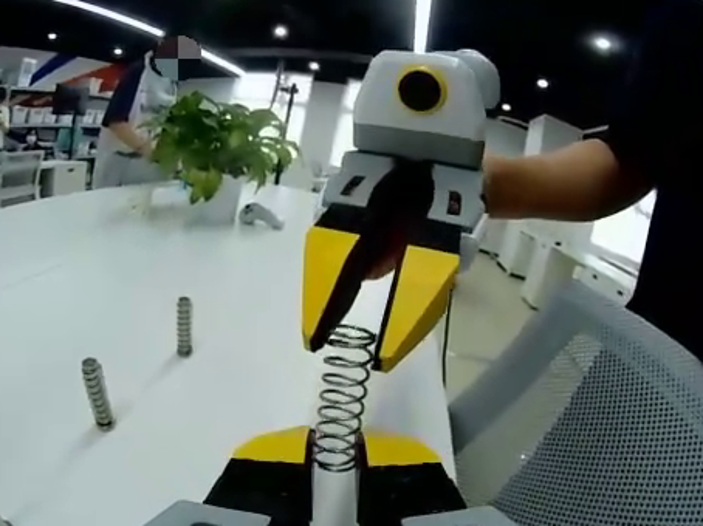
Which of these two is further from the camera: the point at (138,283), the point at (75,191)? the point at (75,191)
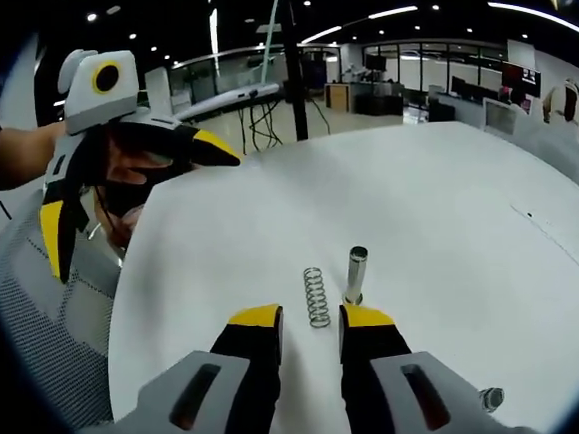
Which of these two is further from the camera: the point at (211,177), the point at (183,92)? the point at (183,92)
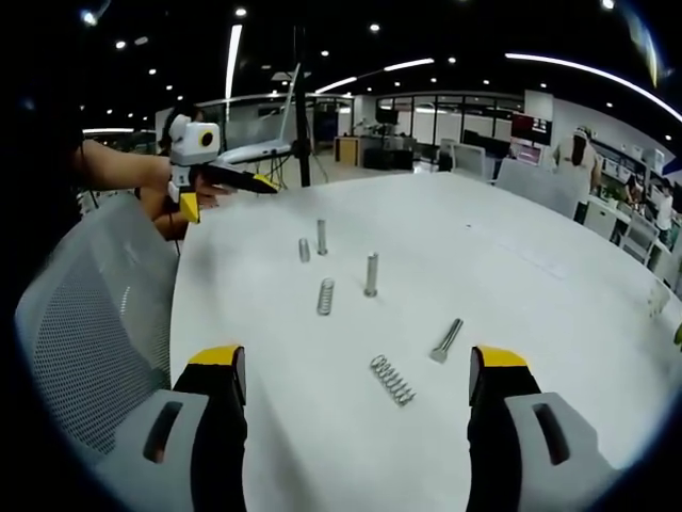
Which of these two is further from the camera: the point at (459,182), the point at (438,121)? the point at (438,121)
